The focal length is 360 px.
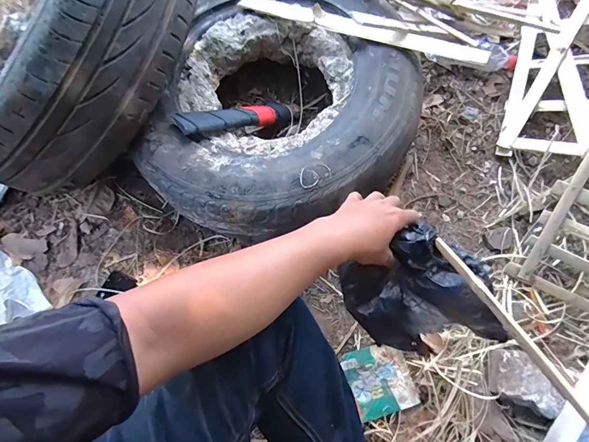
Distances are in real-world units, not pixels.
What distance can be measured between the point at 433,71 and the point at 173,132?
641mm

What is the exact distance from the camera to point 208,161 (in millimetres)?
606

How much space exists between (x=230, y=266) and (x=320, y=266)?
0.296 feet

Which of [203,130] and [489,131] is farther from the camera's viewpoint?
[489,131]

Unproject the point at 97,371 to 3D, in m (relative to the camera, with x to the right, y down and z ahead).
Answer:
(-0.126, 0.097, 0.236)

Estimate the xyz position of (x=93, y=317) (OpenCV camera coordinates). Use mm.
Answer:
(-144, 70, 265)

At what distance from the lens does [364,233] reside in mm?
391

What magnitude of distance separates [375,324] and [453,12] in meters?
0.77

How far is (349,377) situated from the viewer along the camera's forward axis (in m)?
0.67

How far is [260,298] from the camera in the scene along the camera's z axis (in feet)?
1.08

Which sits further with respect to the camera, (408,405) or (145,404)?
(408,405)

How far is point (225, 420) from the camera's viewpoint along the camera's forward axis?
15.40 inches

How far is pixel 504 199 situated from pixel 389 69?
0.38 m

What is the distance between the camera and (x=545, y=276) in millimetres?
705

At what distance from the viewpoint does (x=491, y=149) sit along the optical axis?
815mm

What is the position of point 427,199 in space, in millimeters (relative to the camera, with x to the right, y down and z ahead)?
(287, -46, 776)

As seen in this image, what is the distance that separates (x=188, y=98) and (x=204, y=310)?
53.8 centimetres

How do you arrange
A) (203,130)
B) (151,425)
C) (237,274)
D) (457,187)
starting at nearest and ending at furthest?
(237,274) → (151,425) → (203,130) → (457,187)

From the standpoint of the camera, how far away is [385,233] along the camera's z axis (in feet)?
1.34

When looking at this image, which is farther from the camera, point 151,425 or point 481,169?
point 481,169

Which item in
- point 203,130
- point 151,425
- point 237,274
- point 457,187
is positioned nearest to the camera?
point 237,274

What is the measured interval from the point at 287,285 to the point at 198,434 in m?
0.20

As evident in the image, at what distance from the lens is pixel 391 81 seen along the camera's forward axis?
632 millimetres
